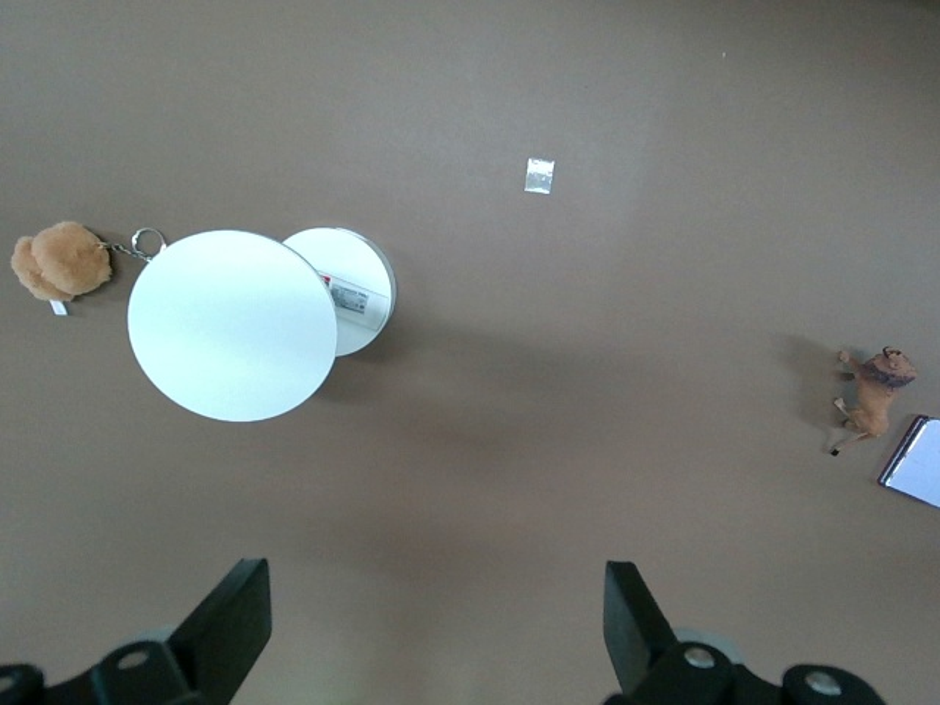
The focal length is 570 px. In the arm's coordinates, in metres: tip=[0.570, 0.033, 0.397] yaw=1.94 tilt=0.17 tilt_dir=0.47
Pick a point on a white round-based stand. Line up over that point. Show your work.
White round-based stand: at (354, 268)
Going straight down, the gripper lands at: (456, 316)
Offset right in the picture ~ -0.090 m
Offset up in the picture ~ 0.052 m
Picture right, in the arm's axes = (cos(yaw), sin(yaw)) = (cos(1.94), sin(1.94)) = (-0.361, 0.933)
Picture up, in the arm's axes = (-sin(yaw), cos(yaw)) = (-0.933, -0.361)
Move = offset right * picture right + offset up * picture up = -0.090 * (-0.361, 0.933) + 0.052 * (-0.933, -0.361) = (-0.016, -0.103) m
Target = tip + move = (0.570, 0.033) + (-0.016, -0.103) = (0.554, -0.070) m
Length of the move = sqrt((-0.016)**2 + (-0.103)**2) = 0.104 m
Lined up already (within 0.02 m)? 0.104 >= 0.02, so no
